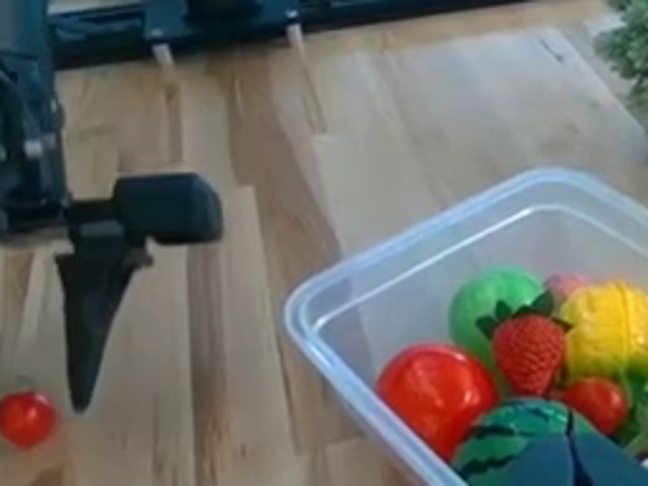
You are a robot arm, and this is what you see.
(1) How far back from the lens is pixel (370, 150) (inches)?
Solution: Estimated at 23 inches.
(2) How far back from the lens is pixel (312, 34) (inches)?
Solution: Estimated at 29 inches.
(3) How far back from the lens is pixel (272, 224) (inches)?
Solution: Estimated at 21 inches.
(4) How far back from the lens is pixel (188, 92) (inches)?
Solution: Estimated at 27 inches.
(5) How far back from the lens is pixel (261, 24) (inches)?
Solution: Estimated at 28 inches.
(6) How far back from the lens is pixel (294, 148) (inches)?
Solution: Estimated at 23 inches.
